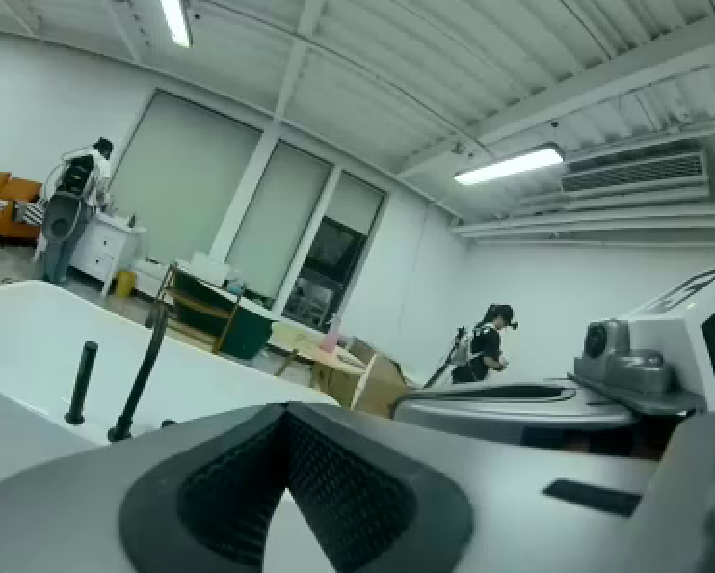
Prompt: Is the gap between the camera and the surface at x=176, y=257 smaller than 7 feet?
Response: No.

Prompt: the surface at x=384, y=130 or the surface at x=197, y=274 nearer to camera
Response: surface at x=197, y=274

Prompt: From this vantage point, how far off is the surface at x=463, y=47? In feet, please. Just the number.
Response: 5.3

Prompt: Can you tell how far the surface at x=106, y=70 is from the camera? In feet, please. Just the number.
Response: 7.1

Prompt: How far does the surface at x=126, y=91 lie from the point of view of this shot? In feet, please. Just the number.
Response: 7.7

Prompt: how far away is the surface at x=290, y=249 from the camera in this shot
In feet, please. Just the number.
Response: 11.4

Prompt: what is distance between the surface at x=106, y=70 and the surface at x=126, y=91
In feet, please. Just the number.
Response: 1.5

